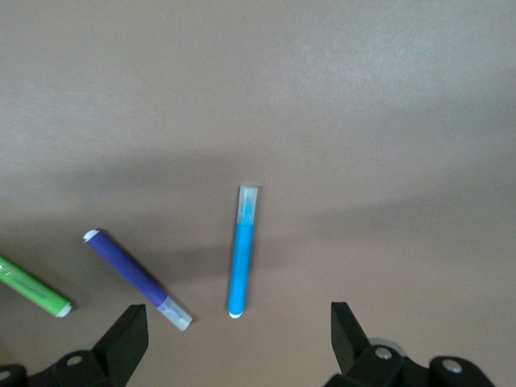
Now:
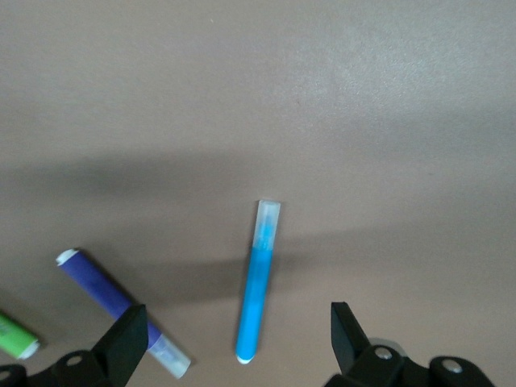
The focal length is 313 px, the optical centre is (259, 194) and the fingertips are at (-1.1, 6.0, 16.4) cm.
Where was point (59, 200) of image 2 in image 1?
[83, 191]
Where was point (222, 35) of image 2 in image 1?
[205, 55]
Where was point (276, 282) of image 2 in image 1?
[259, 251]
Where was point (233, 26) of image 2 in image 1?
[213, 48]
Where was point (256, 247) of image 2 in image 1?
[240, 223]
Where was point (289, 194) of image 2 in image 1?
[265, 180]
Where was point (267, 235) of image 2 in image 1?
[248, 213]
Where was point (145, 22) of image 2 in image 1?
[144, 48]
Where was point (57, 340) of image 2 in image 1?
[86, 304]
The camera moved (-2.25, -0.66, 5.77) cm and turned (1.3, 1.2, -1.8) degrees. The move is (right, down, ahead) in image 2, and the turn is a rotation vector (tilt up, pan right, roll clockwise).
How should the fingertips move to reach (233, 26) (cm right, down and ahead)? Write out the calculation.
In image 1: (213, 48)
Lens distortion: small
With the camera's turn undone = (213, 48) rotated by (-1.3, -1.2, 1.8) degrees = (211, 55)
Shift in y = 55 - 26 = 29 px
Pixels from centre = 55 - 194 = -139 px
Depth = (focal length × move down - pixels from centre × move ahead) / shift = (313 × (-0.66) - (-139) × 5.77) / 29 = (-206.58 - (-802.03)) / 29 = 595.45 / 29 = 20.5 cm
Right of the camera = (x - centre x) × depth / focal length = (233 - 259) × 20.5 / 313 = -1.7 cm
Down from the camera = (y - centre y) × depth / focal length = (26 - 194) × 20.5 / 313 = -11.0 cm
Offset = (right, down, depth) - fingertips = (-1.7, -11.0, 20.5) - (-1.1, 6.0, 16.4) = (-0.6, -17.0, 4.1) cm
Is that point where the fingertips would close? no
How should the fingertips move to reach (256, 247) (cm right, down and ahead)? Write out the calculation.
In image 1: (240, 223)
Lens distortion: small
With the camera's turn undone = (240, 223) rotated by (-1.3, -1.2, 1.8) degrees = (232, 230)
Shift in x = 232 - 256 = -24 px
Pixels from centre = 232 - 259 = -27 px
Depth = (focal length × move right - pixels from centre × move ahead) / shift = (313 × (-2.25) - (-27) × 5.77) / (-24) = (-704.25 - (-155.79)) / (-24) = -548.46 / (-24) = 22.9 cm
Right of the camera = (x - centre x) × depth / focal length = (256 - 259) × 22.9 / 313 = -0.2 cm
Down from the camera = (y - centre y) × depth / focal length = (247 - 194) × 22.9 / 313 = 3.9 cm
Offset = (right, down, depth) - fingertips = (-0.2, 3.9, 22.9) - (-1.1, 6.0, 16.4) = (0.9, -2.1, 6.5) cm
Is that point where the fingertips would close? no
